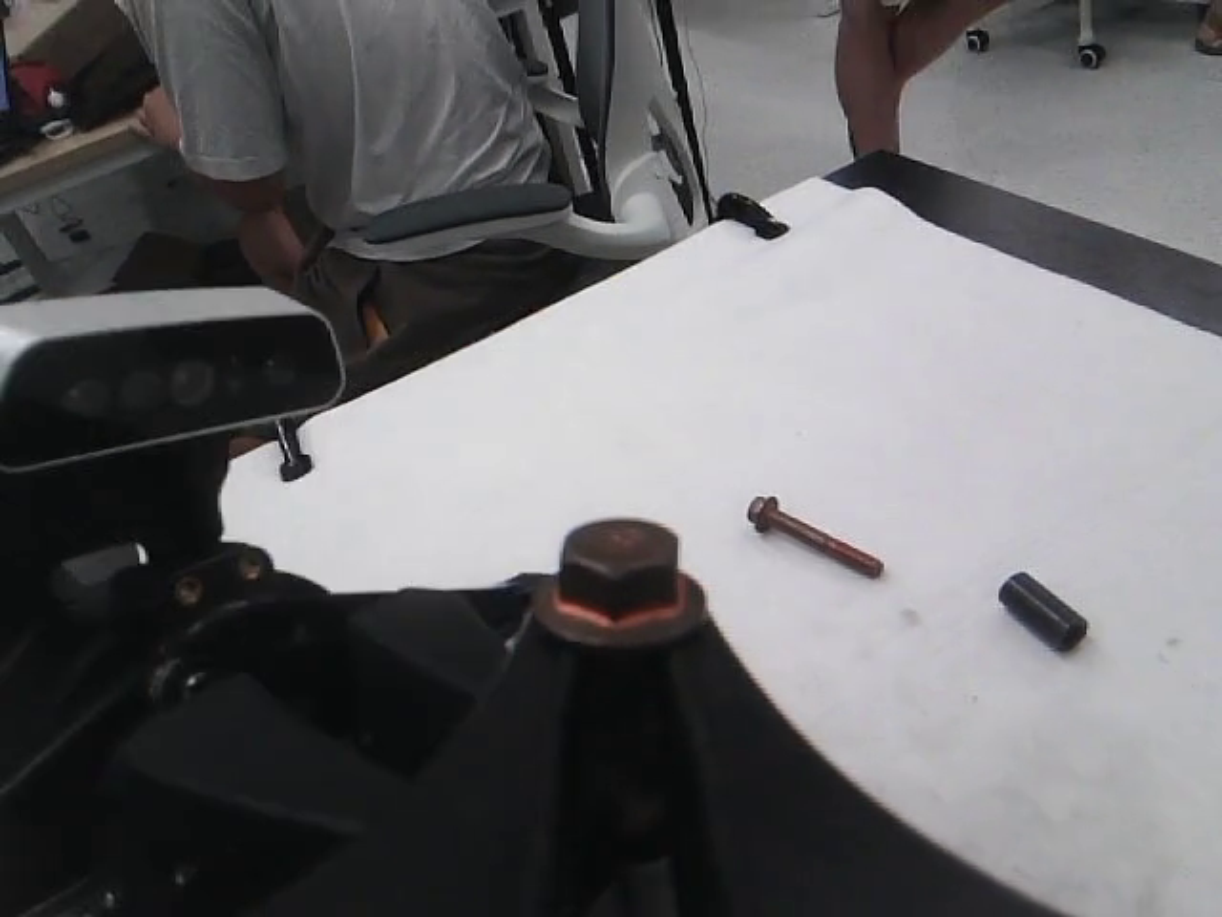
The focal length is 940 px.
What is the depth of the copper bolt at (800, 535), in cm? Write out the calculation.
Actual span ≈ 7.2 cm
Opposite edges: (751, 506), (873, 578)
Apparent span = √((873 - 751)² + (578 - 506)²) = 142 px
Depth = focal length · actual span / apparent span = 940 · 7.2 / 142 = 47.7 cm
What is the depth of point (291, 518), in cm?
60.9
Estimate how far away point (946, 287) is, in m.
0.633
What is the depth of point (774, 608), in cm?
45.8
